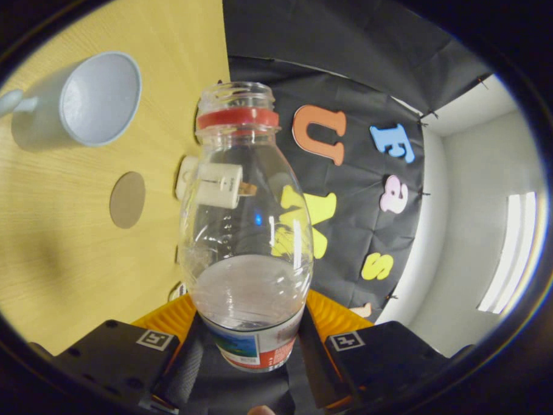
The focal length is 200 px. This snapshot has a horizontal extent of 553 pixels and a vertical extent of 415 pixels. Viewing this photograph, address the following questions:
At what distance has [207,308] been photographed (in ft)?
0.26

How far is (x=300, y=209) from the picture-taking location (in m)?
0.08

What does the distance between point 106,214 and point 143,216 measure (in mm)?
106

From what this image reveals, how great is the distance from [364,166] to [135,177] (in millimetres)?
1064

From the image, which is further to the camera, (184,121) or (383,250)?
(383,250)

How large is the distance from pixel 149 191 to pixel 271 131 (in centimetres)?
34.1

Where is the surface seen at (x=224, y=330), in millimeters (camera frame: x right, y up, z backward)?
(-24, -71, -80)

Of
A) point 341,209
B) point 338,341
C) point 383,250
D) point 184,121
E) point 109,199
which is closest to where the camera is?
point 338,341

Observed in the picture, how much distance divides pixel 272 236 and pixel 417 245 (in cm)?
170.4

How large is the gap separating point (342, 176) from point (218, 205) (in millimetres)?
989

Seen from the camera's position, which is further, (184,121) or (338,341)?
(184,121)

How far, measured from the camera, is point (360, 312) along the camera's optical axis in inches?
43.31

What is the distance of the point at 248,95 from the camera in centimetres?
7.1

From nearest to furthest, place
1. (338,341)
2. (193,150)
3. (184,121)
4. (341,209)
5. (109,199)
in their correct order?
(338,341) → (109,199) → (184,121) → (193,150) → (341,209)

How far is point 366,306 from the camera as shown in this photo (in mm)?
1116

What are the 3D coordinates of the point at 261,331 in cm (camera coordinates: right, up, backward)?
(-0.5, -6.8, -7.8)

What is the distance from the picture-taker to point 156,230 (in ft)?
1.20

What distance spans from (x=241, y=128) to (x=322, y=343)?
114mm

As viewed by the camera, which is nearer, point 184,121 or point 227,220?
point 227,220

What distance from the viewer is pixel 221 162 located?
74mm

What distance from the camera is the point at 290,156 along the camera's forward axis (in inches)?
34.52

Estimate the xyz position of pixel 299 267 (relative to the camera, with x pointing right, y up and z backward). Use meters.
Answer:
(0.010, -0.030, -0.083)

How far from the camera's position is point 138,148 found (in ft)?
0.85
